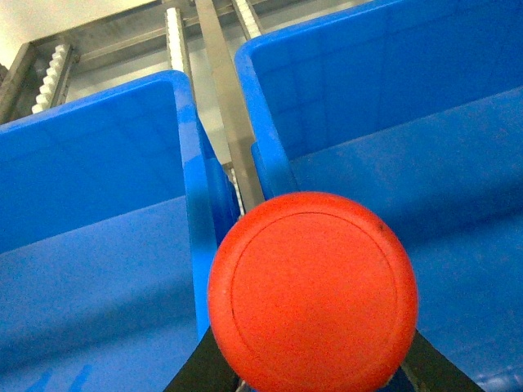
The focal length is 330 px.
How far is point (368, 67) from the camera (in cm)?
32.8
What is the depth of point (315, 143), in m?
0.397
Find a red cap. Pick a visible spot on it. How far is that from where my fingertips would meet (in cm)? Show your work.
Where the fingertips would meet: pixel (297, 279), depth ≈ 10.0 cm
Red cap: pixel (313, 296), depth ≈ 5.9 cm
Forward = object depth − fingertip depth = 5.9 − 10.0 = -4.1 cm
Right of the fingertips ≈ -0.1 cm
Down from the fingertips ≈ -0.6 cm
Total distance = √(forward² + right² + down²) = √((-4.1)² + (-0.1)² + (-0.6)²) = 4.1 cm
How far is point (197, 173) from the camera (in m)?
0.216
